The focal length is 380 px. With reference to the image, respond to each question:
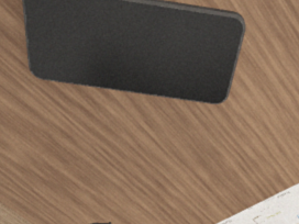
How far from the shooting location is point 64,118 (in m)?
0.31

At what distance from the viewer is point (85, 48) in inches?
10.48

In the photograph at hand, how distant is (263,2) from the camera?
0.24 m

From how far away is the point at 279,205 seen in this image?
1.128 feet

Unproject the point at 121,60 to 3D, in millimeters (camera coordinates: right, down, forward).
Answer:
(-19, -35, 268)

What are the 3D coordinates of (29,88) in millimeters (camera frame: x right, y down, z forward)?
(-91, -18, 300)

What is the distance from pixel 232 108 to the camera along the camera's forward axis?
29.0 centimetres

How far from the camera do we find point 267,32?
0.25 m

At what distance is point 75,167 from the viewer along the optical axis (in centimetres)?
34.2

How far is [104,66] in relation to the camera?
0.27m

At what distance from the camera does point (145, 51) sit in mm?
262
